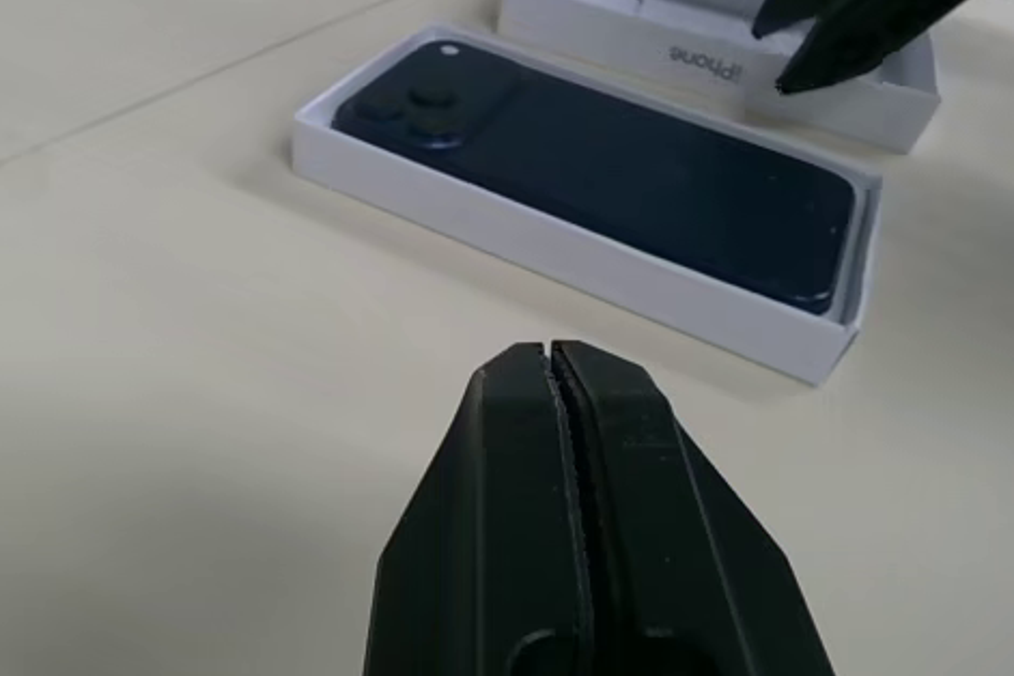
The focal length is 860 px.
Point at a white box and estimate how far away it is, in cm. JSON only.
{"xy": [763, 330], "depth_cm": 23.3}
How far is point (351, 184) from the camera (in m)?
0.271
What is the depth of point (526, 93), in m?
0.287
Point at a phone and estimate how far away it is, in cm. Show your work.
Position in the image: (472, 132)
Edge pixels: (374, 80), (845, 250)
Span in the image = √((845 - 374)² + (250 - 80)²) = 501 px
True span ≈ 15.5 cm
Distance from the camera = focal length × true span / span in the image = 860 × 15.5 / 501 = 26.6 cm
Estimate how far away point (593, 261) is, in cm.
24.4
